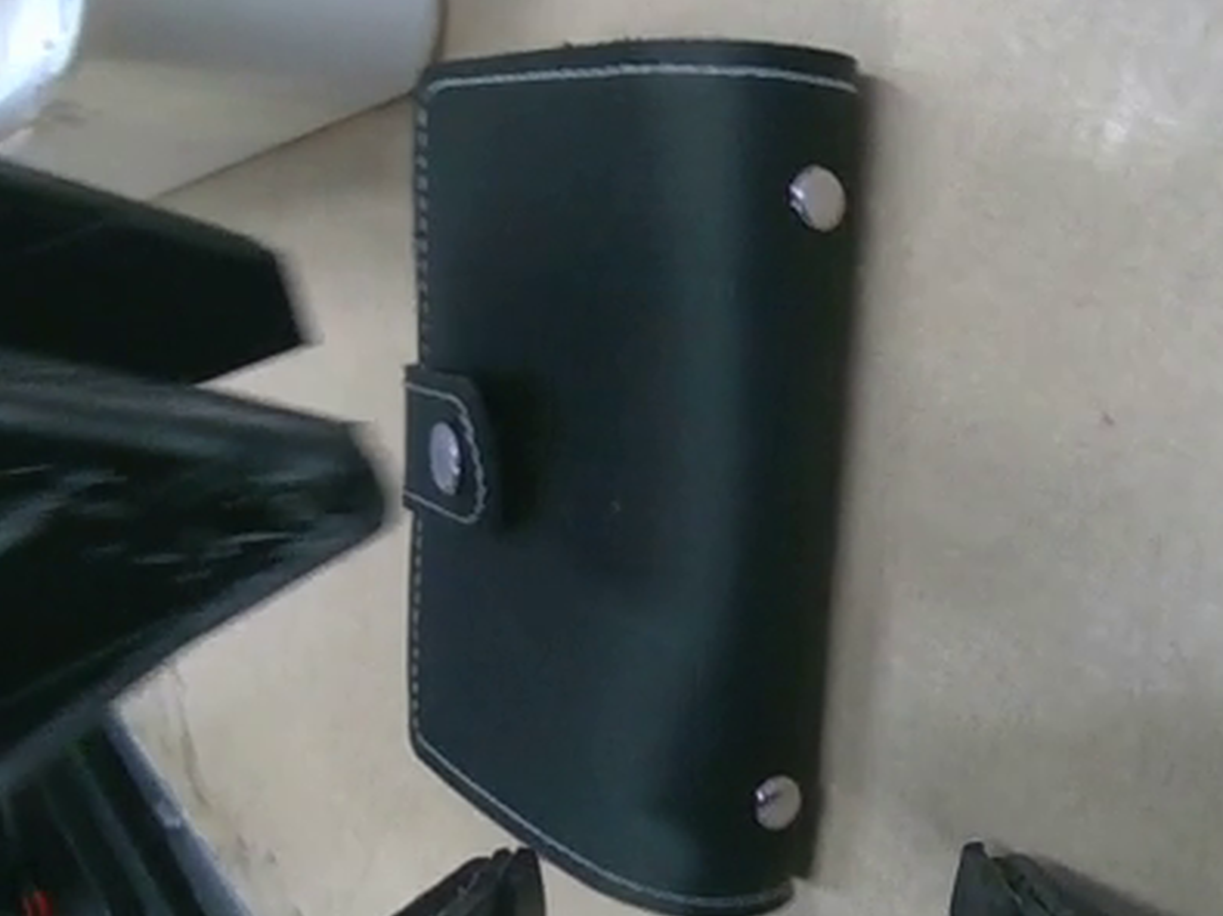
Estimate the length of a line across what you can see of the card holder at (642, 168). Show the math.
True span ≈ 10.5 cm
Opposite edges: (613, 896), (643, 45)
Apparent span = √((643 - 613)² + (896 - 45)²) = 852 px
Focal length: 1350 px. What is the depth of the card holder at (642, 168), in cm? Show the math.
Depth = focal length × true span / apparent span = 1350 × 10.5 / 852 = 16.6 cm
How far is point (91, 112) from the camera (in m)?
0.22
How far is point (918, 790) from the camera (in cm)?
16.3
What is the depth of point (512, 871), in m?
0.14
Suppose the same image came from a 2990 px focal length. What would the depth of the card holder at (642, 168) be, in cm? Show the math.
Depth = focal length × true span / apparent span = 2990 × 10.5 / 852 = 36.8 cm
